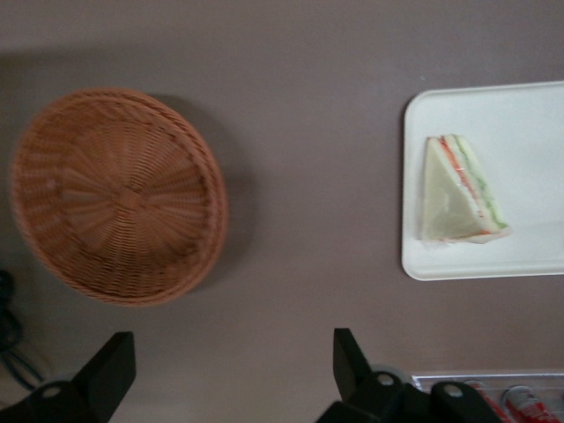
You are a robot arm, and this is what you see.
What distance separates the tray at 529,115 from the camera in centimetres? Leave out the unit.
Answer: 44.5
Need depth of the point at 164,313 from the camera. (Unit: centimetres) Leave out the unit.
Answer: 54.6
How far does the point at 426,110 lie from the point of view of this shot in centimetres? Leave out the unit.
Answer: 45.0
